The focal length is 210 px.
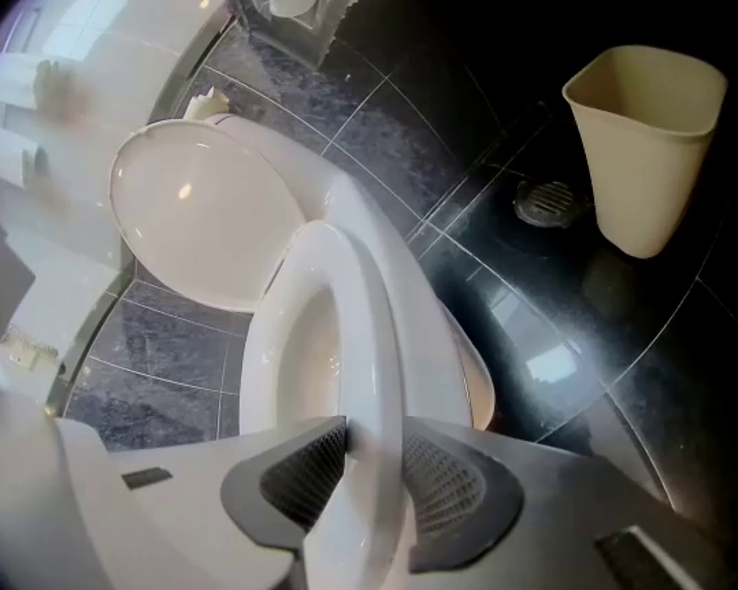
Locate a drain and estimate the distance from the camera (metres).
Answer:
(546, 201), 0.405 metres

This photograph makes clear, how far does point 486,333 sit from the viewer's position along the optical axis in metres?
0.43

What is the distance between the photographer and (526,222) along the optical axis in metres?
0.44

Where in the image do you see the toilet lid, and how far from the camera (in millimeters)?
(197, 218), 321 millimeters

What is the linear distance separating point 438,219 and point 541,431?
66.0 cm

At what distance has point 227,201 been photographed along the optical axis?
12.40 inches

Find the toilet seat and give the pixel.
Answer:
(362, 408)

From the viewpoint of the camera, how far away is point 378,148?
1.739ft

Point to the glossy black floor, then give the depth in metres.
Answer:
(552, 363), 0.304 metres

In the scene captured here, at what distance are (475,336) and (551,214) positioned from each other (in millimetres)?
358

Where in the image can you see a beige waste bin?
(648, 148)

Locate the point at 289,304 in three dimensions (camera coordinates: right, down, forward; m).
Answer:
(-0.126, 0.014, 0.318)

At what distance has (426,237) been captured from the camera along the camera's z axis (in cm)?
68.7

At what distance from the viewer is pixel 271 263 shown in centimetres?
38.1

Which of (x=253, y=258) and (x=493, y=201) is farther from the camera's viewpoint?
(x=493, y=201)

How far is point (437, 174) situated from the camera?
61.6 cm

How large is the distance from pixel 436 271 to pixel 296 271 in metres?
0.44

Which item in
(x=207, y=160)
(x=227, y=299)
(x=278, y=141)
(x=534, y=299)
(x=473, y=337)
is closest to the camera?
(x=207, y=160)

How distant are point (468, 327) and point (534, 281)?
0.615 ft

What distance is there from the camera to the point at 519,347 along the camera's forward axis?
0.37 metres

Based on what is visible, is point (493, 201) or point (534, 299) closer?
point (534, 299)

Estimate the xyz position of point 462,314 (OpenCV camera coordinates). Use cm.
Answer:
(23.8, 4.7, 49.8)
